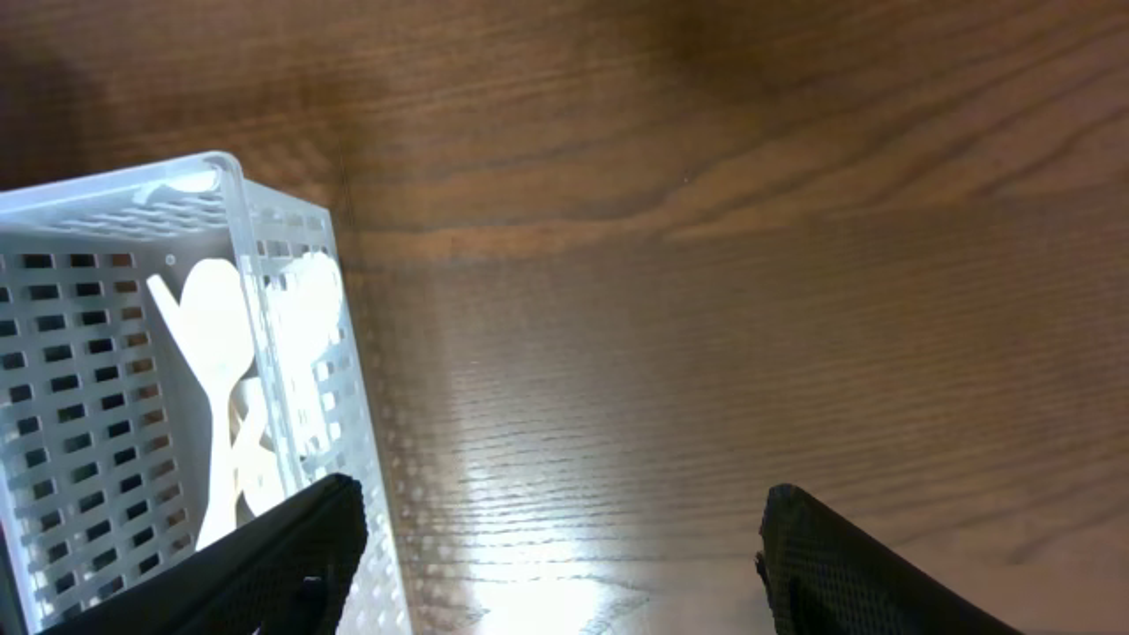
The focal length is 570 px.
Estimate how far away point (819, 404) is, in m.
0.28
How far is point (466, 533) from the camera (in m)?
0.30
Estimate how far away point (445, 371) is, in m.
0.29
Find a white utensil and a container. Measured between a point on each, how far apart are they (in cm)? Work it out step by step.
White utensil: at (209, 327), depth ≈ 27.7 cm
Container: at (103, 406), depth ≈ 26.6 cm
Gap across the image ≈ 5.7 cm
Depth gap = 27.7 - 26.6 = 1.1 cm
Straight-line distance = √(gap across the image² + depth gap²) = √(5.7² + 1.1²) = 5.8 cm
